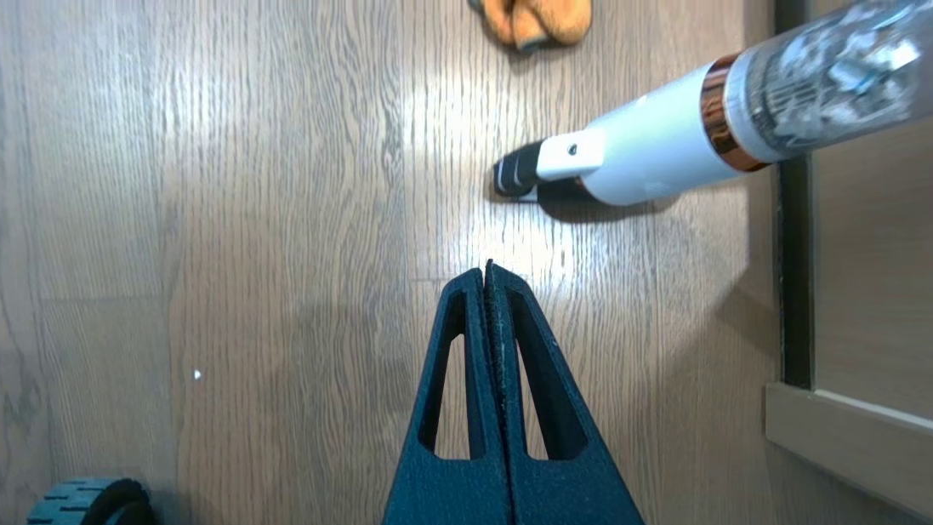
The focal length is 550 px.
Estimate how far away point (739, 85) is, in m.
0.324
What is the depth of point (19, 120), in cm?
55.8
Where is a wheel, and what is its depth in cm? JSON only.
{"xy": [93, 511], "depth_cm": 46.8}
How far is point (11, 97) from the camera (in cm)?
55.8
